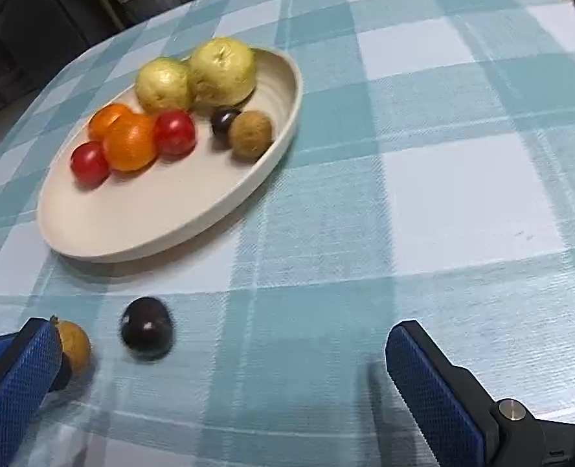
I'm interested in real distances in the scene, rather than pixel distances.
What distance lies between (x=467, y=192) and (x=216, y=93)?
174 mm

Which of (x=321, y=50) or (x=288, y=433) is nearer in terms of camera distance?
(x=288, y=433)

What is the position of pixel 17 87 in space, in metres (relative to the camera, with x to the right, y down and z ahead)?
(-1.961, -1.083, 2.298)

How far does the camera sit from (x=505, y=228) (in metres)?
0.159

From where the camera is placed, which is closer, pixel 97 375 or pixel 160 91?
pixel 97 375

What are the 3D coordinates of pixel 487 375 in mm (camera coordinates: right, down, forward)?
(75, 52, 127)

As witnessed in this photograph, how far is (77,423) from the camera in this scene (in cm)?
16.1

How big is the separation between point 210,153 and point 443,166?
0.485 ft

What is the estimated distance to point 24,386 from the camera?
7.7cm

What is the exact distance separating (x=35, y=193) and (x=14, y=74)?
9.126 feet

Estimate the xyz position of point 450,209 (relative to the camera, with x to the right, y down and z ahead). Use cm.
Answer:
(7.7, -1.0, 17.5)

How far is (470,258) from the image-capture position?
0.157 metres

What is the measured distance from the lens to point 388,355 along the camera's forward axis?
118 mm

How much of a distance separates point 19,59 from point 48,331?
278.4 centimetres

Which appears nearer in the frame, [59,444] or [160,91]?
[59,444]

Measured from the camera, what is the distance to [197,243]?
213mm

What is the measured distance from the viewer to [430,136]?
0.206 meters

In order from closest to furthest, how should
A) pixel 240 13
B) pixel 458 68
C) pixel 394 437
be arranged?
pixel 394 437
pixel 458 68
pixel 240 13

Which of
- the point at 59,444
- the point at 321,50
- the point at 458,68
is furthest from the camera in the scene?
the point at 321,50

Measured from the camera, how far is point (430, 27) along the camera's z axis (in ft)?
0.905

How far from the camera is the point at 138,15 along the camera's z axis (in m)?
1.769

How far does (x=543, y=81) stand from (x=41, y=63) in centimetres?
266.9

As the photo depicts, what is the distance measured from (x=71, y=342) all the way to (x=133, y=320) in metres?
0.034
